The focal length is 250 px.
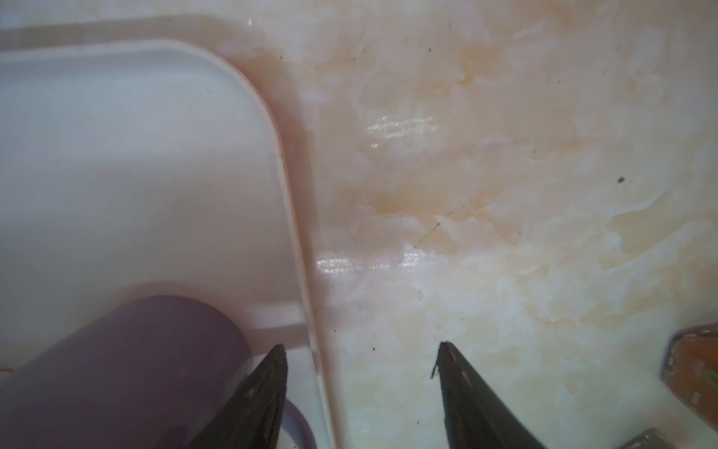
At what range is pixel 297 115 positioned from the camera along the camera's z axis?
0.102m

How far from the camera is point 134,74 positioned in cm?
9.2

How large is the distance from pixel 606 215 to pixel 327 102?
14.6 centimetres

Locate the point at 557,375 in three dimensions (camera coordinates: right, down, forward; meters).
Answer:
(0.125, 0.094, 0.159)

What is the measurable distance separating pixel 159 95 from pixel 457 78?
4.58 inches

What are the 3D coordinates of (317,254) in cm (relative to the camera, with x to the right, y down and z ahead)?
(-2.0, 1.6, 12.0)

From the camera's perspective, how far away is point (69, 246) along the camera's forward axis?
11.1 cm

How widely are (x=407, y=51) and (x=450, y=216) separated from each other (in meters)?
0.069

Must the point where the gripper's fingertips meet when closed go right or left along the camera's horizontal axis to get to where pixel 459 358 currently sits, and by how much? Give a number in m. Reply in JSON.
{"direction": "right", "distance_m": 0.034}

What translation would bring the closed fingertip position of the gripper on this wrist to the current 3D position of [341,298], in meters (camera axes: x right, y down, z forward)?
(-0.010, -0.012, 0.035)

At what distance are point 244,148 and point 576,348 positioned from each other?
0.211 meters

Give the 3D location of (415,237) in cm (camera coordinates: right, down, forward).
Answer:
(2.7, 0.9, 12.3)

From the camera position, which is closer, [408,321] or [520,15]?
[520,15]

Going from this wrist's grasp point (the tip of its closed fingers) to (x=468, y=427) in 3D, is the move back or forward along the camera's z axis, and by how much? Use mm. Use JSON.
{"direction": "back", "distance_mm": 19}

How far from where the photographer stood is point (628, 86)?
108 millimetres

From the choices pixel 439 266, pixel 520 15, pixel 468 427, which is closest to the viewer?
pixel 468 427

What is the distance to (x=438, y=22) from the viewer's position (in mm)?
96

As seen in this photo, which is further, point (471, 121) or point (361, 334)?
point (361, 334)

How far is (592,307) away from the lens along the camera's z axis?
0.473 ft

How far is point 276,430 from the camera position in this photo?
0.087 metres

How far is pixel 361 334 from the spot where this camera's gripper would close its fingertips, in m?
0.044

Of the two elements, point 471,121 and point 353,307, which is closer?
point 471,121

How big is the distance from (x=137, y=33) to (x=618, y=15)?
183 millimetres

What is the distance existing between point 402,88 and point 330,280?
0.288ft

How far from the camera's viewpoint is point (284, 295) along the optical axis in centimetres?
12.5

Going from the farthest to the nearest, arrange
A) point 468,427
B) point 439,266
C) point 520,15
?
1. point 439,266
2. point 520,15
3. point 468,427

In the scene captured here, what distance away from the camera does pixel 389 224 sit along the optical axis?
4.71 inches
